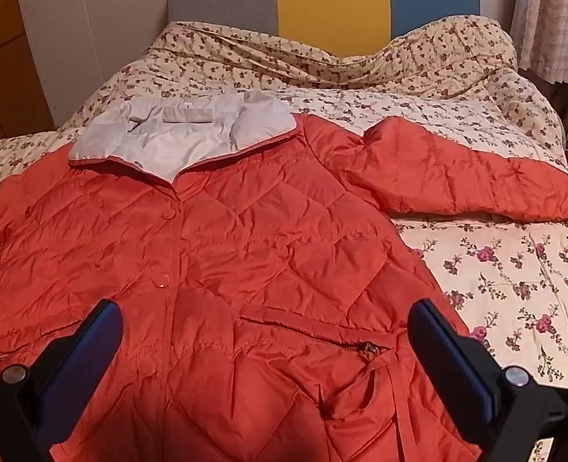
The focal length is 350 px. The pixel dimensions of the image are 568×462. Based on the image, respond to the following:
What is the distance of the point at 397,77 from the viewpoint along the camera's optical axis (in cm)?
106.9

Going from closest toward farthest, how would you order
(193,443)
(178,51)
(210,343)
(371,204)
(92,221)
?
(193,443), (210,343), (92,221), (371,204), (178,51)

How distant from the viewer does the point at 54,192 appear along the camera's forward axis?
397 millimetres

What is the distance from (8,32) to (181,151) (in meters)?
1.594

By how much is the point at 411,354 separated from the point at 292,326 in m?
0.102

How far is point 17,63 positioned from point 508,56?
2.198m

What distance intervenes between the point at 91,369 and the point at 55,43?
1.922m

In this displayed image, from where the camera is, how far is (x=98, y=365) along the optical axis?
88mm

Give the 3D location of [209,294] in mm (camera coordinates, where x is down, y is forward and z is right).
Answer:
(60, 312, -68)

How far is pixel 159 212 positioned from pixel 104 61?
1.485 meters

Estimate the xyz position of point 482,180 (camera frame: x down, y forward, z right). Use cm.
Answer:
(-6.7, 43.7, 29.0)

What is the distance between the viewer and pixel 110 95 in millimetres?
757

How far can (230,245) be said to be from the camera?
1.184 feet

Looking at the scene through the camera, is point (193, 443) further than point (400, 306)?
No

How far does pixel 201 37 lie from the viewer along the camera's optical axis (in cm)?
98.8

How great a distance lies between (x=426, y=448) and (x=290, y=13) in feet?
3.796

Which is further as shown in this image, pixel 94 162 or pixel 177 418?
pixel 94 162

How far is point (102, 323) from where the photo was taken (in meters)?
0.093

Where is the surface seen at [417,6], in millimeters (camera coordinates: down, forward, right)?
(-760, 939, 478)

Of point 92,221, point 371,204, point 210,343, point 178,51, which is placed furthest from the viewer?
point 178,51

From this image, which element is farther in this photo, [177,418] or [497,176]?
[497,176]

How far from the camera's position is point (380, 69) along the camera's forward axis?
998 mm

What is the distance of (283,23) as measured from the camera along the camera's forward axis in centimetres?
98.1
